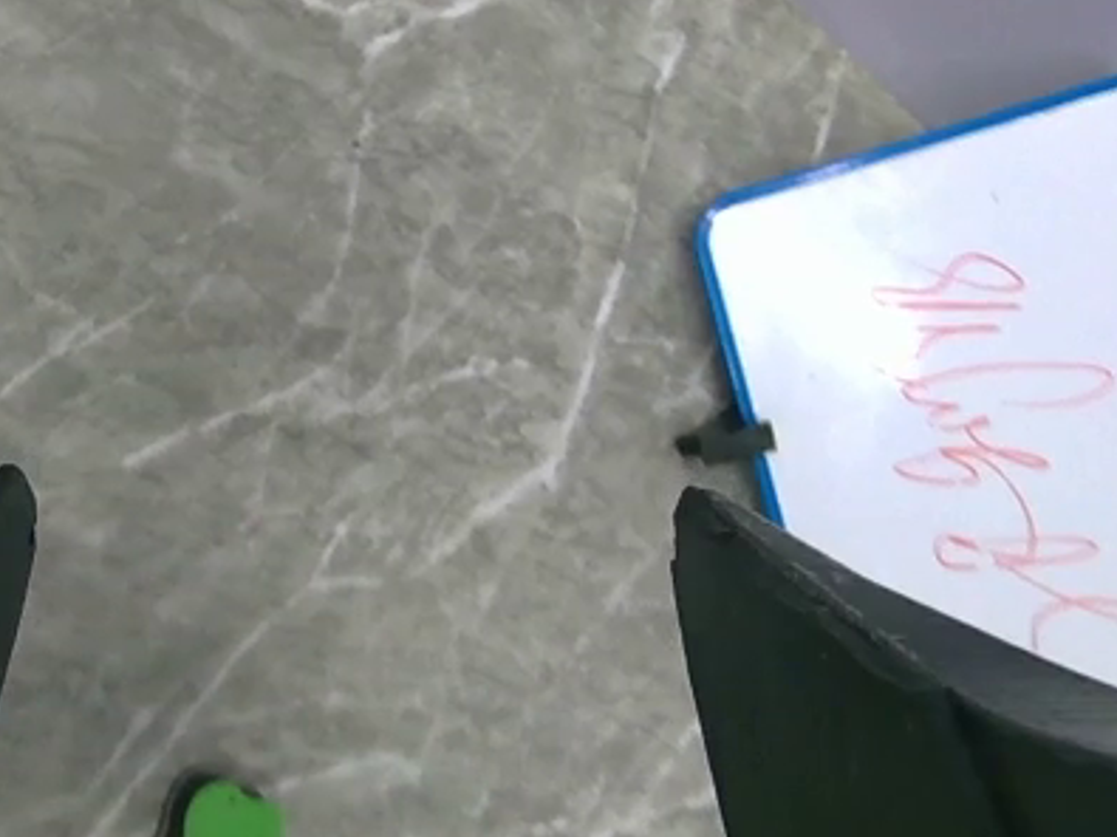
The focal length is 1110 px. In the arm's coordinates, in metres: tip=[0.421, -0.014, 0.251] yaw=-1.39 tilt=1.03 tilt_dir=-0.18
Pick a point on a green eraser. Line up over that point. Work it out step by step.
Green eraser: pixel (219, 827)
Going straight down, the gripper lands at: (6, 461)
Offset right in the image ≈ 0.069 m
Offset up in the image ≈ -0.122 m
Image right, in the arm's axes = (cos(yaw), sin(yaw)) = (cos(-1.39), sin(-1.39)) = (0.180, -0.984)
Image up, in the arm's axes = (-sin(yaw), cos(yaw)) = (0.984, 0.180)
Move = offset right * image right + offset up * image up = 0.069 * (0.180, -0.984) + (-0.122) * (0.984, 0.180) = (-0.108, -0.090) m
Target = tip + move = (0.421, -0.014) + (-0.108, -0.090) = (0.313, -0.104) m
Length of the move = sqrt((-0.108)^2 + (-0.090)^2) = 0.141 m
Lined up before the move (within 0.02 m)? 0.141 >= 0.02, so no
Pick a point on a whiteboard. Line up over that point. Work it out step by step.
Whiteboard: pixel (999, 332)
Going straight down, the gripper lands at: (6, 461)
Offset right in the image ≈ 0.379 m
Offset up in the image ≈ 0.055 m
Image right, in the arm's axes = (cos(yaw), sin(yaw)) = (cos(-1.39), sin(-1.39)) = (0.180, -0.984)
Image up, in the arm's axes = (-sin(yaw), cos(yaw)) = (0.984, 0.180)
Move = offset right * image right + offset up * image up = 0.379 * (0.180, -0.984) + 0.055 * (0.984, 0.180) = (0.122, -0.363) m
Target = tip + move = (0.421, -0.014) + (0.122, -0.363) = (0.543, -0.377) m
Length of the move = sqrt(0.122^2 + (-0.363)^2) = 0.383 m
Lined up before the move (within 0.02 m)? 0.383 >= 0.02, so no
